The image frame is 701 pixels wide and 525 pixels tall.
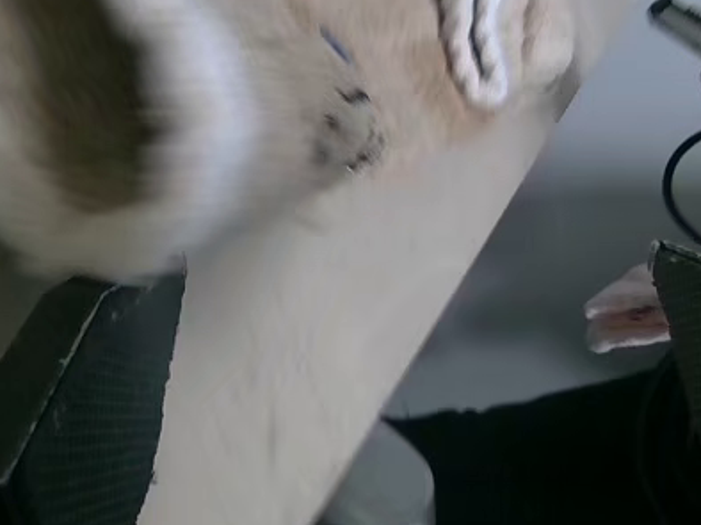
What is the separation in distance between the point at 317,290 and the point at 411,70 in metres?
0.075

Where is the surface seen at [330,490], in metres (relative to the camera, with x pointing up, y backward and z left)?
(-0.049, -0.155, 0.004)

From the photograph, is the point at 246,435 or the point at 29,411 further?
the point at 246,435

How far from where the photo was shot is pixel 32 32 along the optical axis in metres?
0.081

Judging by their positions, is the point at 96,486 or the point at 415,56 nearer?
the point at 96,486

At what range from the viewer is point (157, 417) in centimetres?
8.8

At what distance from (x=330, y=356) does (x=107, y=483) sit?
0.087 meters

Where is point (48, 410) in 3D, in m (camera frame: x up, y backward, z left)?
(-0.013, -0.062, 0.026)

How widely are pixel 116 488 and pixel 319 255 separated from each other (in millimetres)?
86

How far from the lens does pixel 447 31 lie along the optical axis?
209 millimetres

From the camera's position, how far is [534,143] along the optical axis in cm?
32.3

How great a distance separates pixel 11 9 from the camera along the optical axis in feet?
0.261

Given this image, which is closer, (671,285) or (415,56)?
(671,285)

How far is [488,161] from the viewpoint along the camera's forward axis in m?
0.260

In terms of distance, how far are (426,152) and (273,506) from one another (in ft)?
0.371

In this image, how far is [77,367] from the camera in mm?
67

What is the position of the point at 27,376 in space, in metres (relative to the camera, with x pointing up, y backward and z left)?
(-0.010, -0.065, 0.030)

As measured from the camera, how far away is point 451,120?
0.225 m

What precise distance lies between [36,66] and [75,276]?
2.6 cm

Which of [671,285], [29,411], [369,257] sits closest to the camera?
[29,411]

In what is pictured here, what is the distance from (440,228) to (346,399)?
75 millimetres

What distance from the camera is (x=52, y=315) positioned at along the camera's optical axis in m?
0.073

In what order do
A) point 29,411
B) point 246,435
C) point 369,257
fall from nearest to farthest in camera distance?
point 29,411 → point 246,435 → point 369,257
